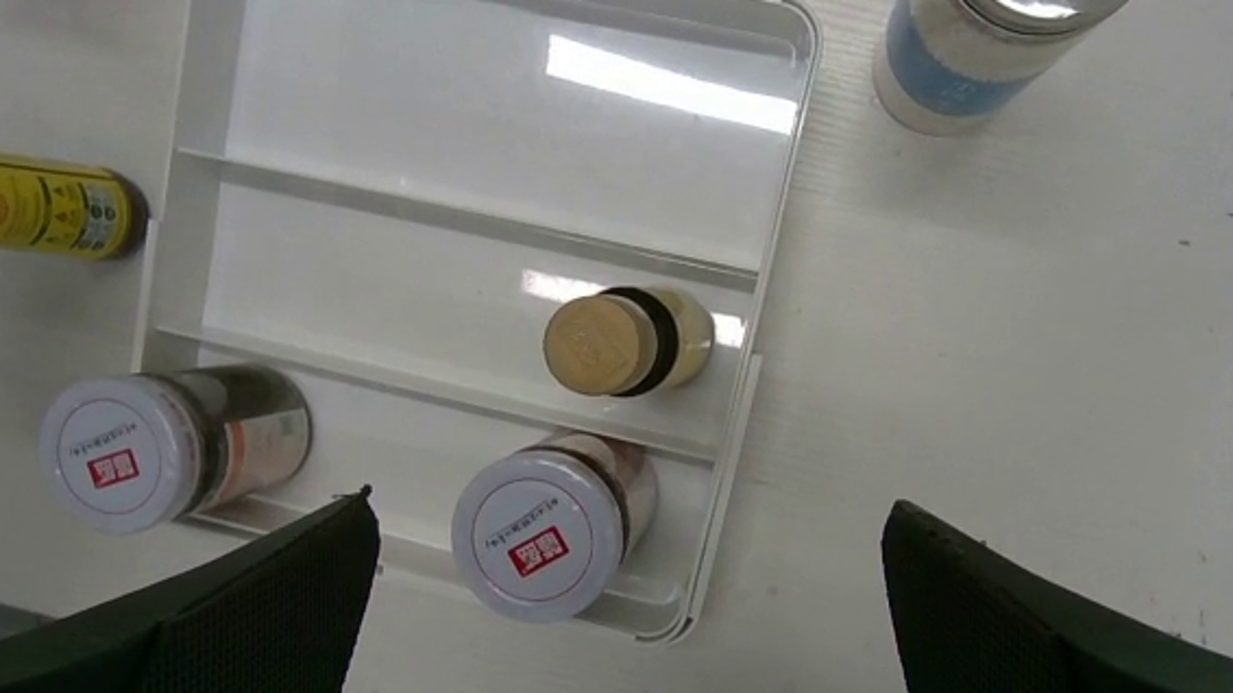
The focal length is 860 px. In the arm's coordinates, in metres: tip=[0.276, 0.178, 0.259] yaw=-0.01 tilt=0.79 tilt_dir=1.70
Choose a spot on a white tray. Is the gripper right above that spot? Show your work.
White tray: pixel (436, 142)
Spot straight below the gripper: (718, 402)
Error right in the picture ≈ -0.131 m
Error up in the picture ≈ 0.116 m
Picture right, in the arm's axes = (cos(yaw), sin(yaw)) = (cos(-0.01), sin(-0.01)) = (1.000, -0.010)
Picture up, in the arm's axes = (-sin(yaw), cos(yaw)) = (0.010, 1.000)
Move = error right × picture right + error up × picture up = -0.131 × (1.000, -0.010) + 0.116 × (0.010, 1.000) = (-0.130, 0.117) m
New position = tip + move = (0.276, 0.178) + (-0.130, 0.117) = (0.146, 0.295) m
Length of the move = √((-0.130)² + 0.117²) = 0.175 m
Lined up (within 0.02 m)? 0.175 ≥ 0.02, so no
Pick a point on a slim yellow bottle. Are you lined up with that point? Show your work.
Slim yellow bottle: pixel (25, 203)
Spot straight below the gripper: (718, 402)
Error right in the picture ≈ -0.281 m
Error up in the picture ≈ 0.080 m
Picture right, in the arm's axes = (cos(yaw), sin(yaw)) = (cos(-0.01), sin(-0.01)) = (1.000, -0.010)
Picture up, in the arm's axes = (-sin(yaw), cos(yaw)) = (0.010, 1.000)
Move = error right × picture right + error up × picture up = -0.281 × (1.000, -0.010) + 0.080 × (0.010, 1.000) = (-0.280, 0.083) m
New position = tip + move = (0.276, 0.178) + (-0.280, 0.083) = (-0.004, 0.261) m
Length of the move = √((-0.280)² + 0.083²) = 0.292 m
Lined up (within 0.02 m)? 0.292 ≥ 0.02, so no
